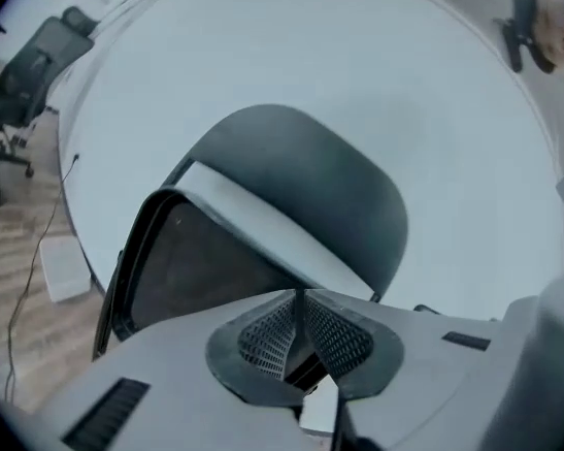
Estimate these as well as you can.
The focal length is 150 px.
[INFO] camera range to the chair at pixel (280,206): 10 inches
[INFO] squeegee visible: no
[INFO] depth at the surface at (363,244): 10 inches
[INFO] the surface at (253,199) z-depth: 12 inches
